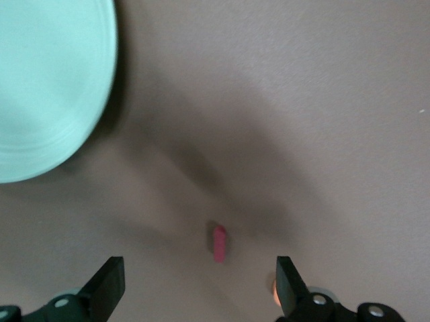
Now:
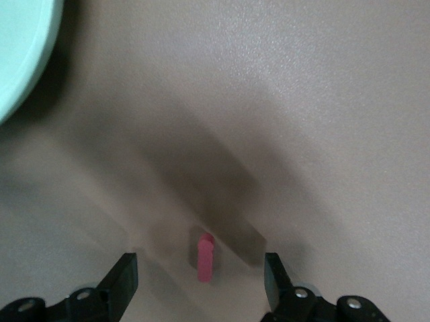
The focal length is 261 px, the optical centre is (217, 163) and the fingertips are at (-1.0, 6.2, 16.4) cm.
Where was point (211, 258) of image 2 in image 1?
[224, 245]
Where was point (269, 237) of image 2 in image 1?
[273, 226]
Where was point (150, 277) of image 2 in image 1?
[177, 260]
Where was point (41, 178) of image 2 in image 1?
[106, 181]
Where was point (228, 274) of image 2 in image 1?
[238, 255]
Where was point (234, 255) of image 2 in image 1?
[242, 240]
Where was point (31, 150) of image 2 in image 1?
[101, 159]
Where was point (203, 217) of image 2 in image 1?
[217, 212]
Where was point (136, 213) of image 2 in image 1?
[167, 209]
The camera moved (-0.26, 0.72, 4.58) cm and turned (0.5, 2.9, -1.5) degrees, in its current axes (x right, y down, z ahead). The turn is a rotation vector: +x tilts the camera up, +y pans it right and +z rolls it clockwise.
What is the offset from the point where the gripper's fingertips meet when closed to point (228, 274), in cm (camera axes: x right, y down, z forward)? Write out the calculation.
Same point in image 1: (238, 255)
Lens distortion: small
Without the rotation = (238, 255) rotated by (-0.5, -2.9, 1.5) degrees = (222, 258)
Parallax in y = 258 - 274 = -16 px
Pixels from centre = 258 - 163 = 95 px
Depth = (focal length · move down - pixels from centre · move ahead) / parallax = (261 · 0.72 - 95 · 4.58) / (-16) = (187.92 - 435.1) / (-16) = -247.18 / (-16) = 15.4 cm
Right of the camera = (x - centre x) · depth / focal length = (228 - 217) · 15.4 / 261 = 0.6 cm
Down from the camera = (y - centre y) · depth / focal length = (274 - 163) · 15.4 / 261 = 6.5 cm
Offset = (right, down, depth) - fingertips = (0.6, 6.5, 15.4) - (-1.0, 6.2, 16.4) = (1.6, 0.3, -1.0) cm
Is that point where the fingertips would close? yes
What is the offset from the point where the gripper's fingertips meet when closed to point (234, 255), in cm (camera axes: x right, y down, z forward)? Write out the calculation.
Same point in image 1: (242, 240)
Lens distortion: small
Without the rotation = (242, 240) rotated by (-0.5, -2.9, 1.5) degrees = (227, 243)
Parallax in y = 243 - 255 = -12 px
Pixels from centre = 243 - 163 = 80 px
Depth = (focal length · move down - pixels from centre · move ahead) / parallax = (261 · 0.72 - 80 · 4.58) / (-12) = (187.92 - 366.4) / (-12) = -178.48 / (-12) = 14.9 cm
Right of the camera = (x - centre x) · depth / focal length = (234 - 217) · 14.9 / 261 = 1.0 cm
Down from the camera = (y - centre y) · depth / focal length = (255 - 163) · 14.9 / 261 = 5.3 cm
Offset = (right, down, depth) - fingertips = (1.0, 5.3, 14.9) - (-1.0, 6.2, 16.4) = (2.0, -0.9, -1.5) cm
Is that point where the fingertips would close? maybe
